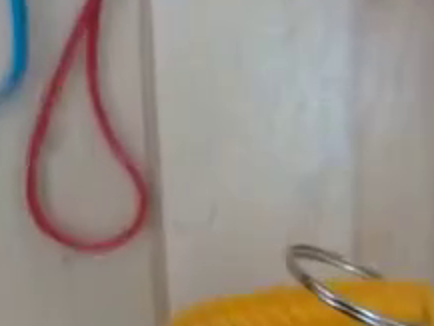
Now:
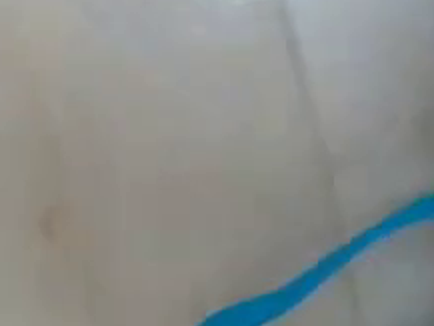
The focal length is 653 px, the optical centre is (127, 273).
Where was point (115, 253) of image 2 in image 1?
out of view
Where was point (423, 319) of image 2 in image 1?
out of view
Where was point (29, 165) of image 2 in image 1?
out of view
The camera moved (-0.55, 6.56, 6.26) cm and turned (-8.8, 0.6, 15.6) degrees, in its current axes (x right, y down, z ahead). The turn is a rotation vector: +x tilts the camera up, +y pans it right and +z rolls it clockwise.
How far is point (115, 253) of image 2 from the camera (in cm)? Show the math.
Same point in image 1: out of view, so can't triangulate
Estimated depth: about 11.9 cm
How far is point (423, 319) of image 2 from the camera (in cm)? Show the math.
Same point in image 1: out of view, so can't triangulate
Estimated depth: about 12.5 cm
